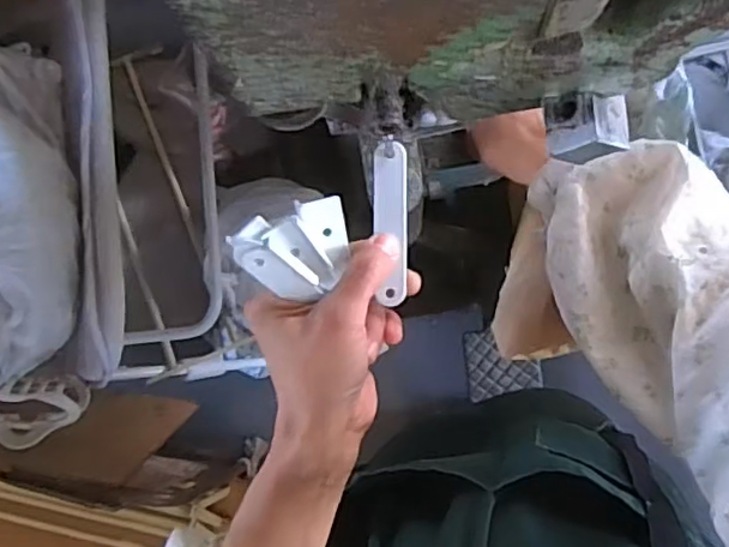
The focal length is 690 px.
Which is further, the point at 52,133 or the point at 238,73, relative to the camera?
the point at 52,133

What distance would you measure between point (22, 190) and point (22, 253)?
0.054 metres

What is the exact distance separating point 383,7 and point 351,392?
0.229 meters

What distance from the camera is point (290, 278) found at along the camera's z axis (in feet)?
1.168

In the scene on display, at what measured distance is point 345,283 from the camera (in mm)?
349

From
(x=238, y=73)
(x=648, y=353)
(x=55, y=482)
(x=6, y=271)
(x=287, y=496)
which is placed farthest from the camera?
(x=55, y=482)

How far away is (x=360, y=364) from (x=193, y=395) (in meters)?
0.910

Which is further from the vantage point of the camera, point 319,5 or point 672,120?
point 672,120

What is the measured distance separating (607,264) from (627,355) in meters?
0.055

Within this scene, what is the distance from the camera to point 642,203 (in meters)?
0.397

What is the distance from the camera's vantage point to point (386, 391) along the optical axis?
1.379 m

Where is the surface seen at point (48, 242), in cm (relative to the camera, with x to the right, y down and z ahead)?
(-27.6, -2.5, 61.0)

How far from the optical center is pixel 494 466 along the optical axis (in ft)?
1.599

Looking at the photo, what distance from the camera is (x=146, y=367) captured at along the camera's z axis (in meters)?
1.139

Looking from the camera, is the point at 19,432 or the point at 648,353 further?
the point at 19,432

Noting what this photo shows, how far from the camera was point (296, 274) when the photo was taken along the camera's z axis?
13.92 inches

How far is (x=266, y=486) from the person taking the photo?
0.347 meters

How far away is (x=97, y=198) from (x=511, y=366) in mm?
872

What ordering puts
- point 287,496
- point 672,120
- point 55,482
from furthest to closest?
point 672,120 > point 55,482 > point 287,496

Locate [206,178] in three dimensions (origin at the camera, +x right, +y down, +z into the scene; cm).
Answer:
(-18.1, -10.8, 80.5)

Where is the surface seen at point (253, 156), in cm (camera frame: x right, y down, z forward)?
(-22.7, -23.7, 143.5)

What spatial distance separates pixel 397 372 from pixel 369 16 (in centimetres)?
125.0

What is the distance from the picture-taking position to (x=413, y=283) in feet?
1.233
